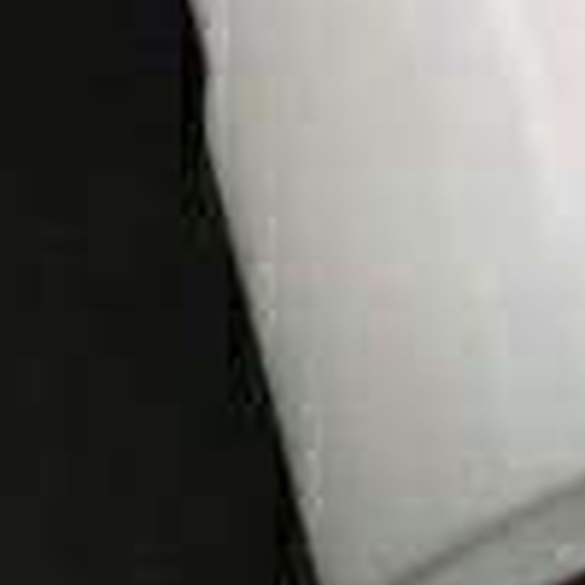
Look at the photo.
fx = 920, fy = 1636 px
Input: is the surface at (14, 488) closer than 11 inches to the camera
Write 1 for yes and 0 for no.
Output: 1
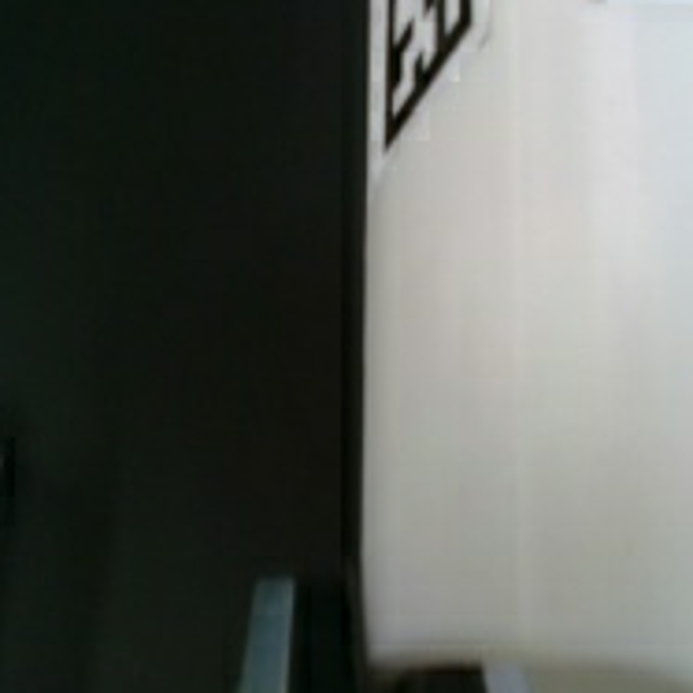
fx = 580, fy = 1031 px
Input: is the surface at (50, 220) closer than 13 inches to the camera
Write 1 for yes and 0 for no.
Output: 1
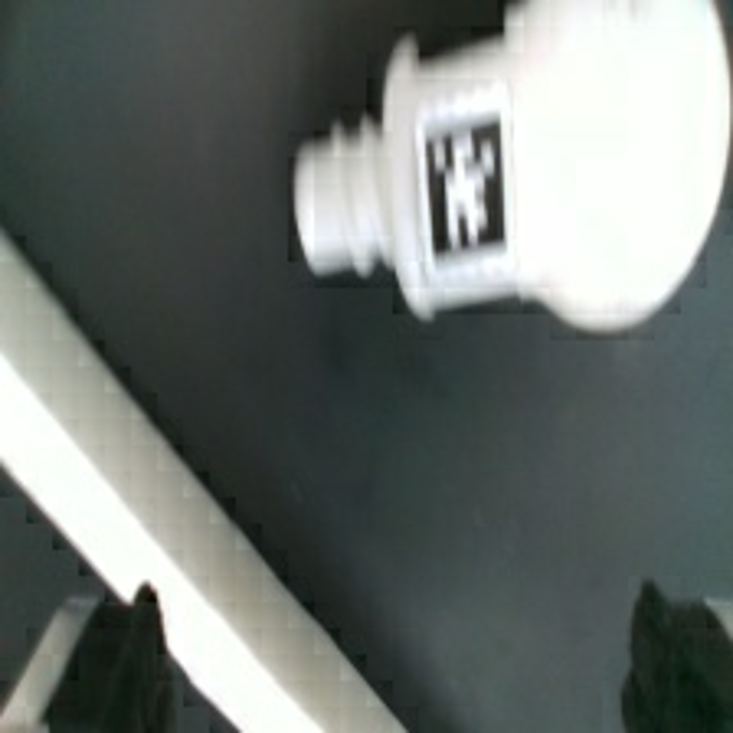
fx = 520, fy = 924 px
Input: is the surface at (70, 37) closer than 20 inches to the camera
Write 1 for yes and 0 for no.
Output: 1
